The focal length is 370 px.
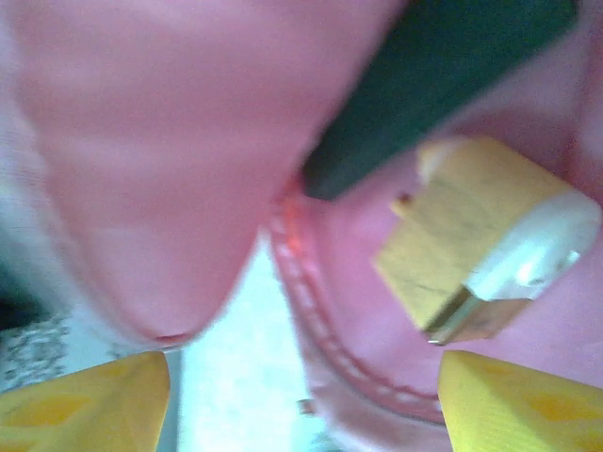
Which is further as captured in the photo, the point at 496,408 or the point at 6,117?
the point at 6,117

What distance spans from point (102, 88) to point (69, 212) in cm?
3.8

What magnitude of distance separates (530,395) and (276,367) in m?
0.366

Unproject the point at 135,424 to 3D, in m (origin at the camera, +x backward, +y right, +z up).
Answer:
(-0.076, -0.035, -0.040)

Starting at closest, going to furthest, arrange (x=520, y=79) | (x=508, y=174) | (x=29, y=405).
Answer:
(x=29, y=405), (x=508, y=174), (x=520, y=79)

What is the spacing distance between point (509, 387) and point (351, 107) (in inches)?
7.86

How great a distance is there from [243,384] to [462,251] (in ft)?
1.255

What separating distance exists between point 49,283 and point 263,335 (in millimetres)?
340

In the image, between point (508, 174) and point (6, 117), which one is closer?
point (6, 117)

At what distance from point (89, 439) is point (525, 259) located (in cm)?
14.6

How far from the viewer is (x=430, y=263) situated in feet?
0.544

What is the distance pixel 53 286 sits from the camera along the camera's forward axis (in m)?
0.118

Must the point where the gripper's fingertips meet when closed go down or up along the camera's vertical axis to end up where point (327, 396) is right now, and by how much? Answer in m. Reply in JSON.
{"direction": "down", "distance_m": 0.068}

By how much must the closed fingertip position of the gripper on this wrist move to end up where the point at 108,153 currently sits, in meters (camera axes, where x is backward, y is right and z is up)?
(-0.022, -0.061, 0.059)

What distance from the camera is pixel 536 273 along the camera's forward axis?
0.149m

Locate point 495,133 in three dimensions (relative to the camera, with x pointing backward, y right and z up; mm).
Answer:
(-178, 94, 47)

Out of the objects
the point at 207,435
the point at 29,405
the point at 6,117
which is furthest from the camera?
the point at 207,435

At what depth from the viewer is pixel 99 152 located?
0.370 ft

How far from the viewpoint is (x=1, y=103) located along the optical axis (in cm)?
9.4

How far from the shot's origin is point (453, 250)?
0.514 feet

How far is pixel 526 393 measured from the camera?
7.0cm

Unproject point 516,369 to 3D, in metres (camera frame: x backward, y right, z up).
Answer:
(-0.078, 0.046, -0.030)

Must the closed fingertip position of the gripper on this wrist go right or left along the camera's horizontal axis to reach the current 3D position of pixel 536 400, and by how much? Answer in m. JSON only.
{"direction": "right", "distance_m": 0.045}

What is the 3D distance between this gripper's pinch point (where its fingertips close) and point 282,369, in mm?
329

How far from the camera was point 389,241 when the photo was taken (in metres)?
0.186

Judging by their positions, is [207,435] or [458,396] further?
[207,435]

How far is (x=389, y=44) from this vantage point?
0.709 ft
